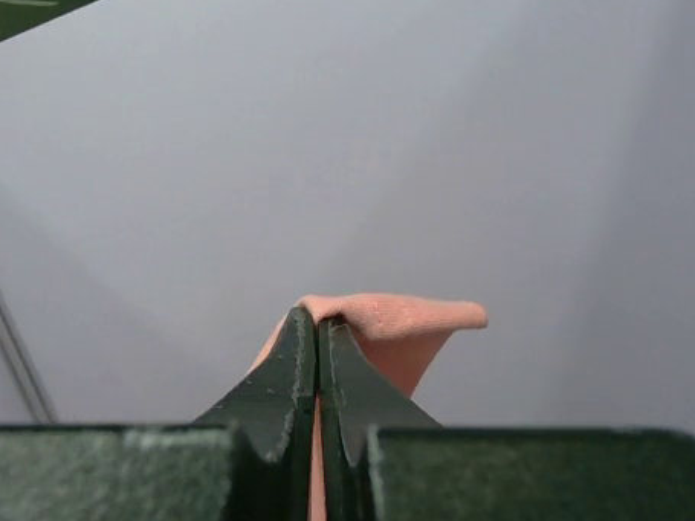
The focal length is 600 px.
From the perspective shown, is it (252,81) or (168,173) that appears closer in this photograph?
(252,81)

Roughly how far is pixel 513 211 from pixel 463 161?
9.0 cm

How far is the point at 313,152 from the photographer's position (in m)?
0.801

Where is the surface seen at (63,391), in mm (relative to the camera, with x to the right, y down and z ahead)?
(-506, 234, 1046)

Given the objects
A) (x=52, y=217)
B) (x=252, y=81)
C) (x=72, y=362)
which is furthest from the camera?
(x=72, y=362)

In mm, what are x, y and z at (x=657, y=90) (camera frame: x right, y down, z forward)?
(351, -193, 683)

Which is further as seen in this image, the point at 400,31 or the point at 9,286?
the point at 9,286

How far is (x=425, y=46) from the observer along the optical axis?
72.6 cm

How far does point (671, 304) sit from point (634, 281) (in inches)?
2.05

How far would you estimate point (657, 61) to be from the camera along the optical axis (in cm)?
67.4

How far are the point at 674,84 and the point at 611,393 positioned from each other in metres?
0.395

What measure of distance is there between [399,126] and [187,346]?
19.03 inches

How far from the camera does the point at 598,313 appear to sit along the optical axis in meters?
0.775

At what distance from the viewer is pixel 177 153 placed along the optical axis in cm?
84.9

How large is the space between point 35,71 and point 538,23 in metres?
0.707

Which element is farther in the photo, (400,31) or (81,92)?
(81,92)

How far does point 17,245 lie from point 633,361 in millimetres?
953

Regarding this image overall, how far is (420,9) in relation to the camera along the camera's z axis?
713 millimetres

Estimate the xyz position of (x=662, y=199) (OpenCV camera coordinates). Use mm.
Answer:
(372, -73, 716)

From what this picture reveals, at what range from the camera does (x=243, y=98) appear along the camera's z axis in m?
0.800

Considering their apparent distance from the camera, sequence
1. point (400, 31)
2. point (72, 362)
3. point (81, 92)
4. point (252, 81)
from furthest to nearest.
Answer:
1. point (72, 362)
2. point (81, 92)
3. point (252, 81)
4. point (400, 31)

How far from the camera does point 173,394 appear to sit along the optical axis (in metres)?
0.988

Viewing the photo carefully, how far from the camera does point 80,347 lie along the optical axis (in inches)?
39.58
